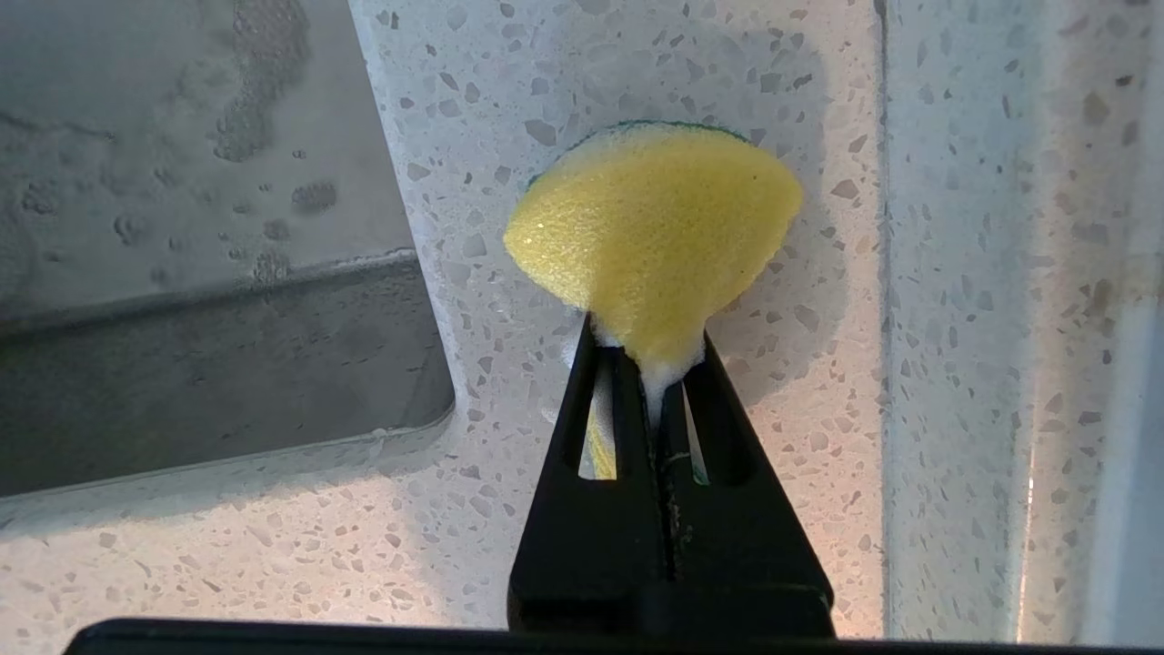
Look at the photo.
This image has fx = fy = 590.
> To pick up the yellow sponge, how wide is it across? Give it in centimeters.
4.0 centimetres
> The yellow sponge is how far from the camera? Give it in centimeters.
10.0 centimetres
